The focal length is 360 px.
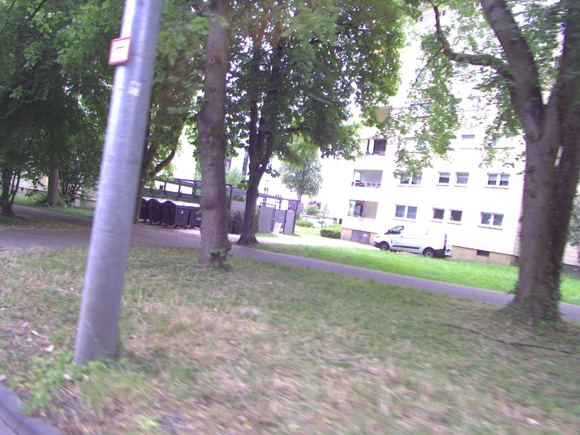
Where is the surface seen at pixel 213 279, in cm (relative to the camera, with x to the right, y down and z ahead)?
(-157, 123, 738)

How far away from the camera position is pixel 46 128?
14253 millimetres

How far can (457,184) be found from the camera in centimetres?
2600

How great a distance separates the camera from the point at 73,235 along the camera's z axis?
1183cm

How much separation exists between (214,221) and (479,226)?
22246 mm

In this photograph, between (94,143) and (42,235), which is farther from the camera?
(94,143)

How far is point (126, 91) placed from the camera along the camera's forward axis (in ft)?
9.50

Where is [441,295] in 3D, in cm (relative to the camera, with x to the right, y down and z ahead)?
(384, 190, 903)

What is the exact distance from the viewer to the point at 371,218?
32100 mm

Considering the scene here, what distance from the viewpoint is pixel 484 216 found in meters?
24.9

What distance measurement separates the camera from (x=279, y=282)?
8.09m

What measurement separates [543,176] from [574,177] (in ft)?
4.38

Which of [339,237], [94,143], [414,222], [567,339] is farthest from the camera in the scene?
[339,237]

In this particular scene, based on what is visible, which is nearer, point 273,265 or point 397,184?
point 273,265

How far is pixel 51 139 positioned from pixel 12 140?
1.37 metres

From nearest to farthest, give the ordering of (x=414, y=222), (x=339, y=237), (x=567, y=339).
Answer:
(x=567, y=339), (x=414, y=222), (x=339, y=237)

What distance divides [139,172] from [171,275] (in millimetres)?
4489

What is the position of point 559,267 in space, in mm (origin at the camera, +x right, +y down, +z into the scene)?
(5116, 913, 6780)

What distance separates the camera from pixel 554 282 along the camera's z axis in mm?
6730

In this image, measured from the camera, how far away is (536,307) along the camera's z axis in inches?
253

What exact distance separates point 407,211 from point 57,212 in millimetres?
23834

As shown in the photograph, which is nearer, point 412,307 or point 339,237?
point 412,307

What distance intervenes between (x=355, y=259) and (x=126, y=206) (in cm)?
1260
